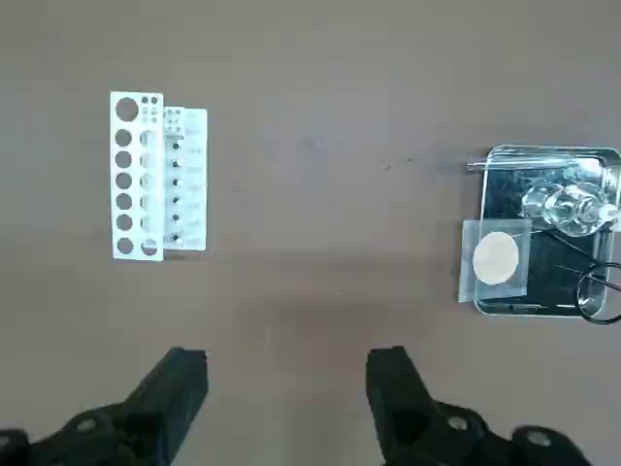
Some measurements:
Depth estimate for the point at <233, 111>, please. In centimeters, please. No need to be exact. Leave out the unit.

57

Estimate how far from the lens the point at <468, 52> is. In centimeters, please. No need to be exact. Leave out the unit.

55

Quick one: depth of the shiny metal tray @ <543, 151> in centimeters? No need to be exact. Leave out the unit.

56

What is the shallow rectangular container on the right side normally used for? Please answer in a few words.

Holding or carrying items

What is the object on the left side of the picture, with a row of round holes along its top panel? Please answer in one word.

Rack

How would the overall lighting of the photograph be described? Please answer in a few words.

Fairly even, slightly dim

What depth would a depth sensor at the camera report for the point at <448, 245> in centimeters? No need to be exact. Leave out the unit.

59

